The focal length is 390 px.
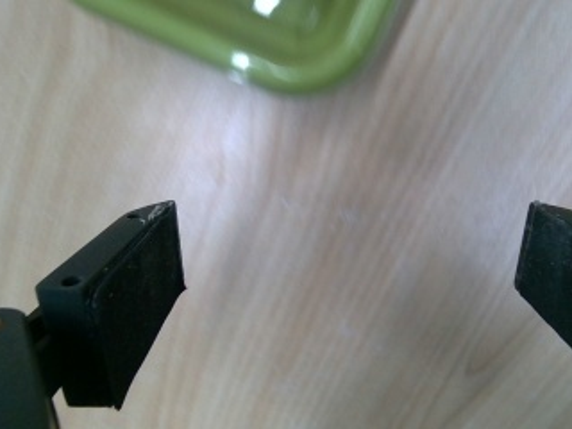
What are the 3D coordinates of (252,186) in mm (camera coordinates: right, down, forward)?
(-12, -10, 148)

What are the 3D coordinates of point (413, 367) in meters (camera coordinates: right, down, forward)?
(0.055, 0.066, 0.164)

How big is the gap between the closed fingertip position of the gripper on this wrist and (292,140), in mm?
46

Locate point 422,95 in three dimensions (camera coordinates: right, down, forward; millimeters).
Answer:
(47, -40, 129)

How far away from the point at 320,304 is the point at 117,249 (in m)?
0.102

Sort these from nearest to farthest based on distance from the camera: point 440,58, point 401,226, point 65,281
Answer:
point 65,281, point 440,58, point 401,226

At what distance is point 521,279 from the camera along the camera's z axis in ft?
0.314

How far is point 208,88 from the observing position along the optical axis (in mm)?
138

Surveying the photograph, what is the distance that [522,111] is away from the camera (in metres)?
0.126

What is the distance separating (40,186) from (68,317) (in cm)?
11.8

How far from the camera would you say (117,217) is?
0.160 m

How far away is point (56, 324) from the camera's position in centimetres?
6.5

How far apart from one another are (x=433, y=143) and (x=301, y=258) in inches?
2.59

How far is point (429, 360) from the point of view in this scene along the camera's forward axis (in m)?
0.162

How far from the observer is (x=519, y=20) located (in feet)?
0.386

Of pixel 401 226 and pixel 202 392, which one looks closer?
pixel 401 226

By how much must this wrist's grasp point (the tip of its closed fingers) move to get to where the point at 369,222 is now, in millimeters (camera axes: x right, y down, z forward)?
(15, -4, 33)

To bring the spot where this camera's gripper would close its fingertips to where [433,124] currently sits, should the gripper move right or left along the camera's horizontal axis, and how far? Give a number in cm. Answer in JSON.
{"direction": "right", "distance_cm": 3.5}

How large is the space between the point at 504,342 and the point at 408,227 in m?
0.066

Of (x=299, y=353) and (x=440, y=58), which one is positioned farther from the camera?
(x=299, y=353)

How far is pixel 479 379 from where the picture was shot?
161mm

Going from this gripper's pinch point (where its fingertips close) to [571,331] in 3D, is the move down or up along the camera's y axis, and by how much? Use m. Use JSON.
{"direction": "down", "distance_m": 0.017}

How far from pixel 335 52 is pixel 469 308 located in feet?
0.376

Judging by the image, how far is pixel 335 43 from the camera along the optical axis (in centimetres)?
9.5

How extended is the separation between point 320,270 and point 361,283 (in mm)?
17

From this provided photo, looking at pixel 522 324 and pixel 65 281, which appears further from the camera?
pixel 522 324

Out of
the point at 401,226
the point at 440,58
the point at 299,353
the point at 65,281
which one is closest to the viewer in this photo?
the point at 65,281
